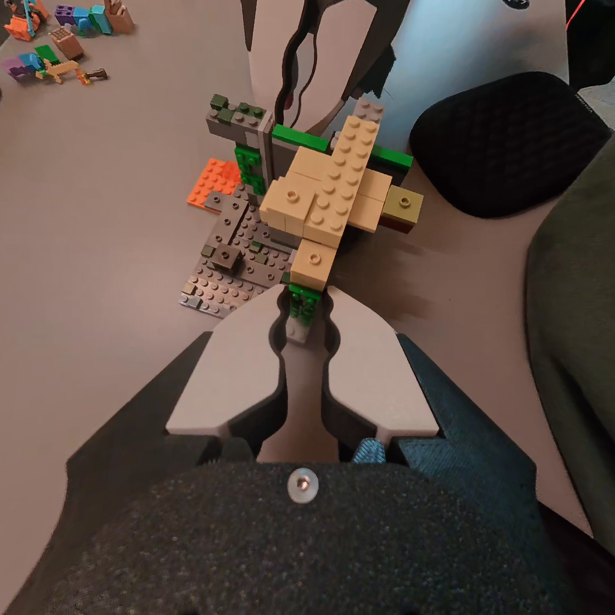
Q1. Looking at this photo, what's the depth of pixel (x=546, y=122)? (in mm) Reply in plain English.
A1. The estimated depth of pixel (x=546, y=122) from the camera is 238 millimetres.

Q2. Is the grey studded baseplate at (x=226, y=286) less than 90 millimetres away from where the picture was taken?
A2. No.

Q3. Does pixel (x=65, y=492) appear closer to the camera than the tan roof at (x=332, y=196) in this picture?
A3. No.

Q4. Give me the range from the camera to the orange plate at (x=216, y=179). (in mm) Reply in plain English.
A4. The camera is separated from the orange plate at (x=216, y=179) by 219 millimetres.

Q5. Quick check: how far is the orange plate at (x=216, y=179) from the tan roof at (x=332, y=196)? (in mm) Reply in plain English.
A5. The distance separating the orange plate at (x=216, y=179) and the tan roof at (x=332, y=196) is roughly 154 millimetres.

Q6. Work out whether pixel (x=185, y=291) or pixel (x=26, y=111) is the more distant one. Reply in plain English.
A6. Between pixel (x=185, y=291) and pixel (x=26, y=111), the greater distance from the camera belongs to pixel (x=26, y=111).

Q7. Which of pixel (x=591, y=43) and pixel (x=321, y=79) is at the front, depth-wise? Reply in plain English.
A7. Between pixel (x=591, y=43) and pixel (x=321, y=79), the lens is nearest to pixel (x=321, y=79).

